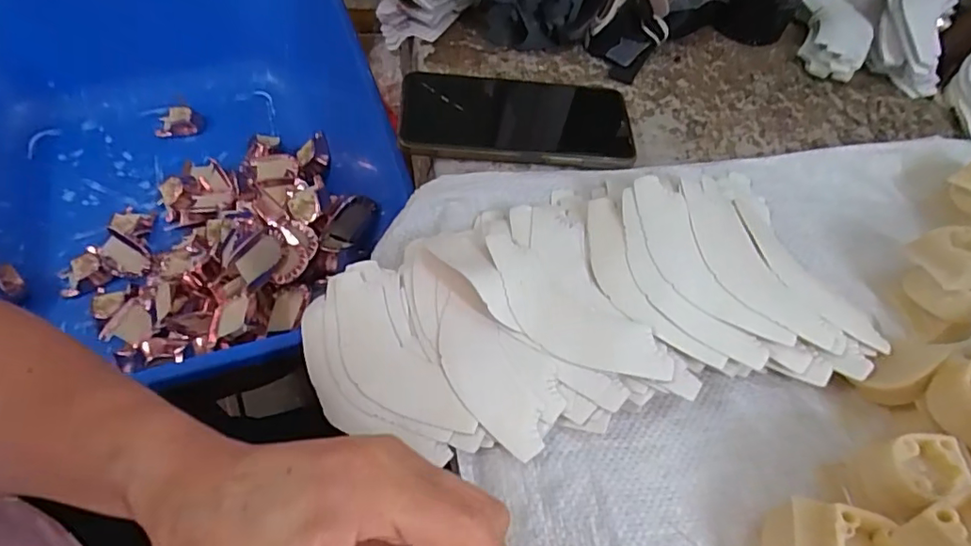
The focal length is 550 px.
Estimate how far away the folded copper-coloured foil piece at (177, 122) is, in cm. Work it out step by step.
Opposite edges: (155, 129), (204, 126)
Physical size: about 6.2 cm
Size in pixels = sqrt((204 - 155)^2 + (129 - 126)^2) = 49 px
Depth = focal length * physical size / size in pixels = 550 * 6.2 / 49 = 69.6 cm
